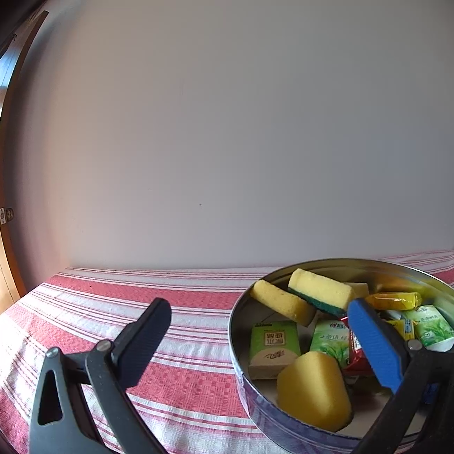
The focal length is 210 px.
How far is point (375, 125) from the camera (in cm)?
35.4
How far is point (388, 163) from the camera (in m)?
0.377
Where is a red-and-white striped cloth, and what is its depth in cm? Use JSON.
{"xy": [186, 397], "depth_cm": 15.2}
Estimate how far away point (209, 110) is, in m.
0.359
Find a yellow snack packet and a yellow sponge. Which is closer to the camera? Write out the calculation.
Yellow snack packet: at (396, 300), depth ≈ 20.8 cm
Yellow sponge: at (289, 305), depth ≈ 18.7 cm
Depths: 18.7 < 20.8
Closer: yellow sponge
